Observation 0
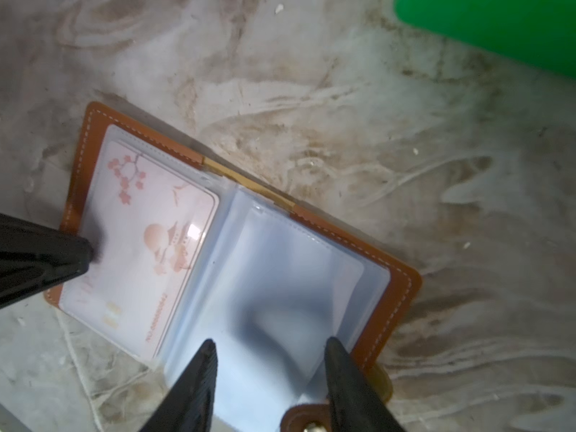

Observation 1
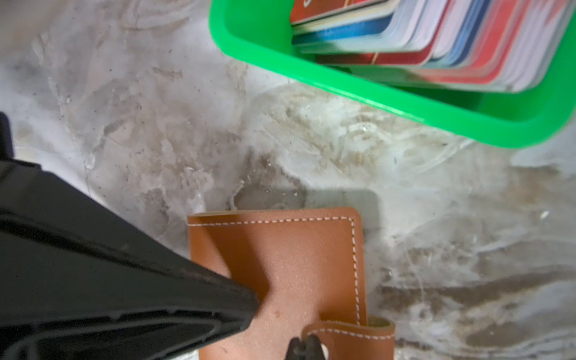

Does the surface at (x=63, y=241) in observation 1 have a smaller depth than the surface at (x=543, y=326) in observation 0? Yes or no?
Yes.
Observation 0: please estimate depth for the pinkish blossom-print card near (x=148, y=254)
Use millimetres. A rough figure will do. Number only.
107
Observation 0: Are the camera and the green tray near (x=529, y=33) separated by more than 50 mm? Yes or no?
Yes.
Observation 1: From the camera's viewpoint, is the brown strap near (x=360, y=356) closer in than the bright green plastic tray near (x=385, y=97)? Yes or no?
No.
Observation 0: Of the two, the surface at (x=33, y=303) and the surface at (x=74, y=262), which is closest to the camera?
surface at (x=74, y=262)
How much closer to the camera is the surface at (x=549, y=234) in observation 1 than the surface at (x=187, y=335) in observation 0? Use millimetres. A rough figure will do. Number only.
25
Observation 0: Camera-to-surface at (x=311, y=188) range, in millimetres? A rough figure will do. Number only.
105
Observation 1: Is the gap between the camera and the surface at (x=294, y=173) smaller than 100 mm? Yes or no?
No.
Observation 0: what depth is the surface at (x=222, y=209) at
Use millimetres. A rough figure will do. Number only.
103
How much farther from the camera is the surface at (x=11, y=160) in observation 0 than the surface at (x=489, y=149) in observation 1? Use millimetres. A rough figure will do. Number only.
26
